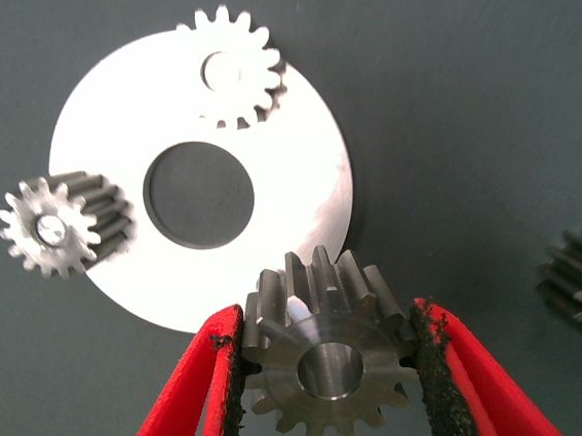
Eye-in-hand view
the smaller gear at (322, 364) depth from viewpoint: 0.09 m
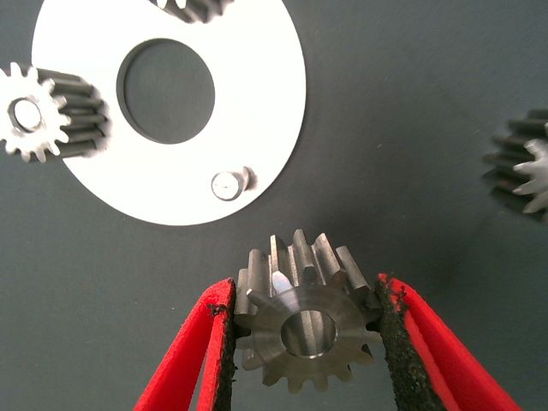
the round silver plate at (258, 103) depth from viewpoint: 0.16 m
